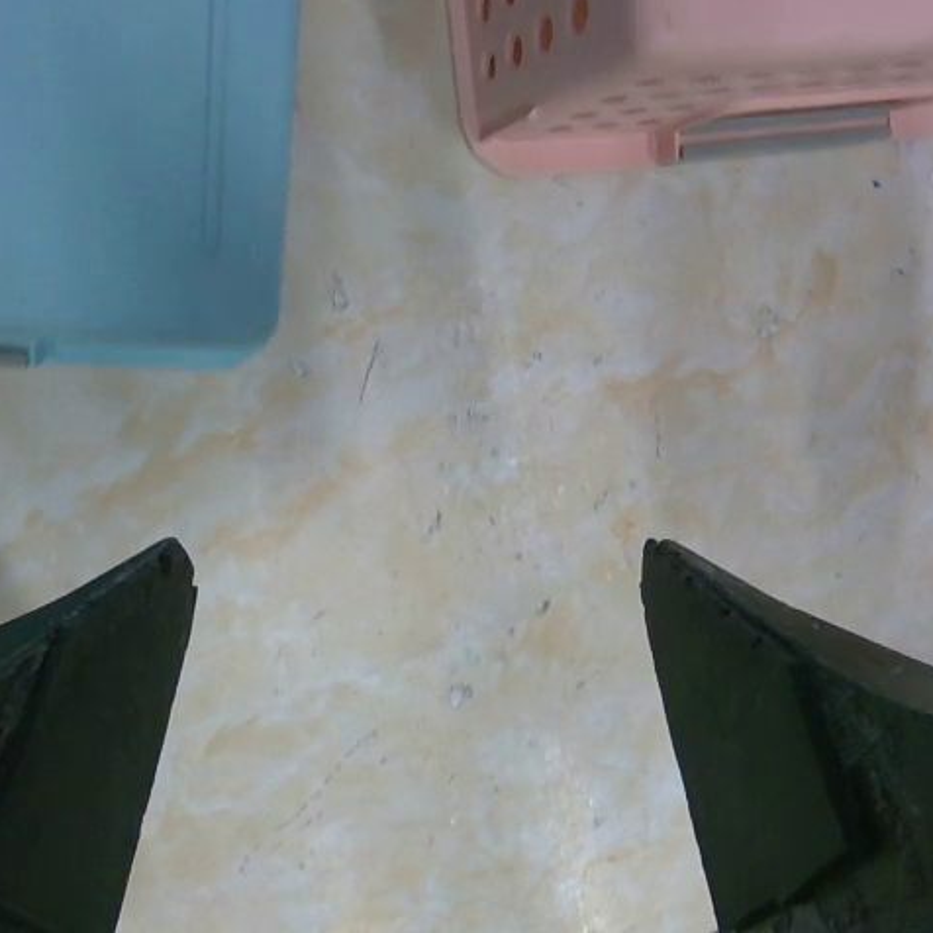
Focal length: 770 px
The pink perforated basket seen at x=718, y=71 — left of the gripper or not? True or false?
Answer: False.
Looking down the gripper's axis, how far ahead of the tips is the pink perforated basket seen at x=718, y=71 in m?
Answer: About 0.090 m.
